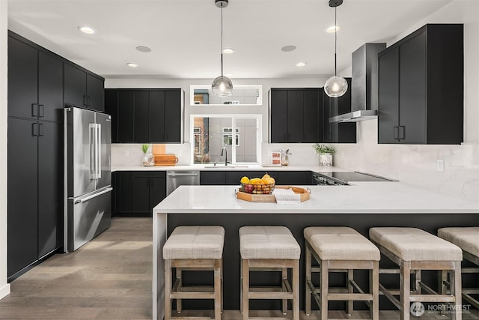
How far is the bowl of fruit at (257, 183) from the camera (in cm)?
238.9
